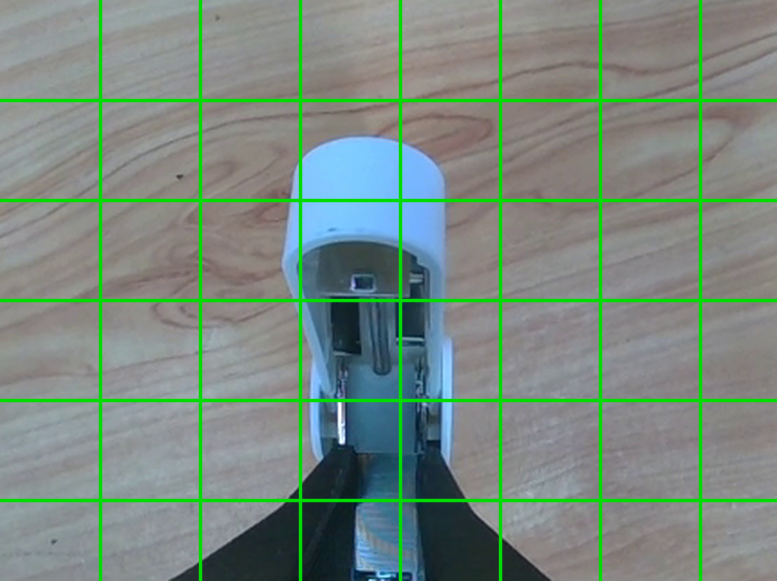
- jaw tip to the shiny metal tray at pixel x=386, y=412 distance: 10 millimetres.
